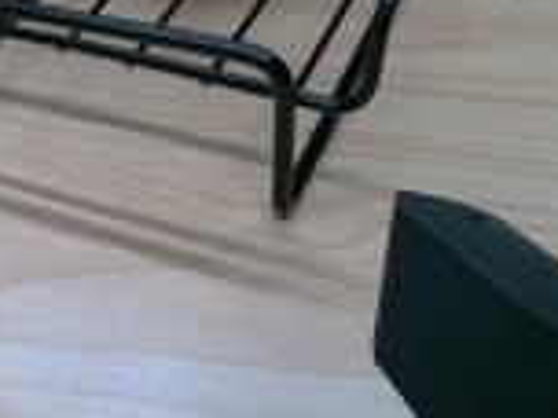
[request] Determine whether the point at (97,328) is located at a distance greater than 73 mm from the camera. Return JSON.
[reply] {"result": true}
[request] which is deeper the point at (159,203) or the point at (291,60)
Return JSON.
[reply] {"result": "point at (291,60)"}
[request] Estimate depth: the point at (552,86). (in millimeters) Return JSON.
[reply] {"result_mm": 216}
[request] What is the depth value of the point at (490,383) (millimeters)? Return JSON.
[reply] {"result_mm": 86}
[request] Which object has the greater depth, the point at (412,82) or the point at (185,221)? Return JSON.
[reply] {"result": "point at (412,82)"}
